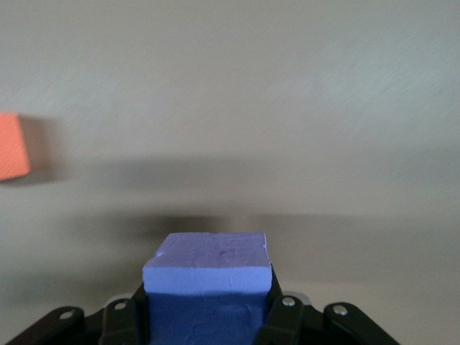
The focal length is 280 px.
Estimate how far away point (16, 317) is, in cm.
28.9
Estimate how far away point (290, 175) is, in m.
0.240
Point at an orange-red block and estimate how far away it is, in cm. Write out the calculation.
Location: (15, 165)
Edge pixels: (15, 113), (15, 177)
Apparent size = 177 - 113 = 64 px
Real size ~ 5.4 cm
Depth = focal length * real size / apparent size = 280 * 5.4 / 64 = 23.6 cm
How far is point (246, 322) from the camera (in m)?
0.124
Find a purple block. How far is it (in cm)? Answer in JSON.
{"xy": [208, 280], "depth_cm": 12.1}
